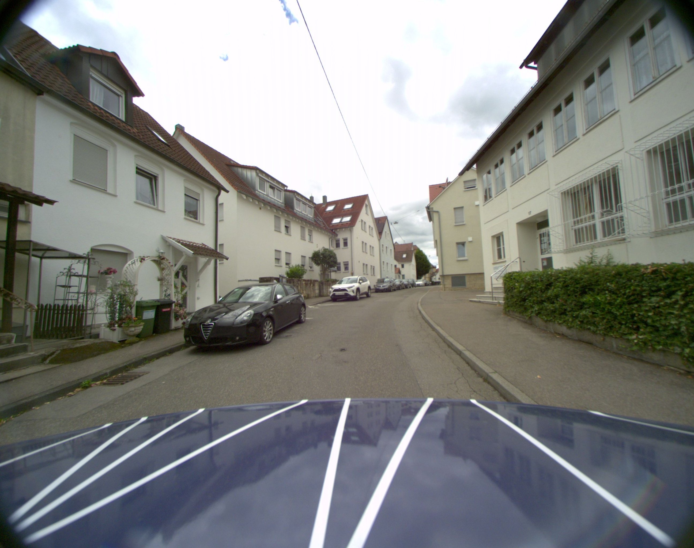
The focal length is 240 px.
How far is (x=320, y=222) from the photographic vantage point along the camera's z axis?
26.9 m

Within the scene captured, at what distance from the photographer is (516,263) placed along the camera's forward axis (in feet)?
35.2

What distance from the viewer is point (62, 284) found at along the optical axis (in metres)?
6.03

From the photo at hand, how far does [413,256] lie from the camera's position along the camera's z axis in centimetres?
5947

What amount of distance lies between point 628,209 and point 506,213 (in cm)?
576

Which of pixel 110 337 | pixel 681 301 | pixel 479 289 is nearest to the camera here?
pixel 681 301

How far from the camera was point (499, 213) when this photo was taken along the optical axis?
11.8m

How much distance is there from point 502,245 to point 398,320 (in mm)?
7358

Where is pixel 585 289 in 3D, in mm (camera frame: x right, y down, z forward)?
(4096, 213, 4217)

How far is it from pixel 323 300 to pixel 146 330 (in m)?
11.0

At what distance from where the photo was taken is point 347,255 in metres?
27.8

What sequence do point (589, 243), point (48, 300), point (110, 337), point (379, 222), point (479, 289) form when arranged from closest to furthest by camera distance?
1. point (110, 337)
2. point (48, 300)
3. point (589, 243)
4. point (479, 289)
5. point (379, 222)

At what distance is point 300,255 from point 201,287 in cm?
1198

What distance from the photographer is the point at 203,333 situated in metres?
4.88

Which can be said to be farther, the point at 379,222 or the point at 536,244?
the point at 379,222

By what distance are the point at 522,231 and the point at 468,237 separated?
30.7 feet

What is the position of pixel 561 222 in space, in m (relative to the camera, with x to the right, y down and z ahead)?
(7.18, -1.84, 8.22)

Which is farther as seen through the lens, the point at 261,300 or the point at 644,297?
the point at 261,300

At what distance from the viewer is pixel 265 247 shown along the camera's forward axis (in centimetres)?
1783

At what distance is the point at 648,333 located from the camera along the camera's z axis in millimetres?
3229

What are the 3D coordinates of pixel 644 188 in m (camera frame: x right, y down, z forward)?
(7.07, -2.11, 5.82)

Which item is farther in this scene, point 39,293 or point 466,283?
point 466,283

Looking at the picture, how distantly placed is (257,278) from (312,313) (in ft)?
24.2
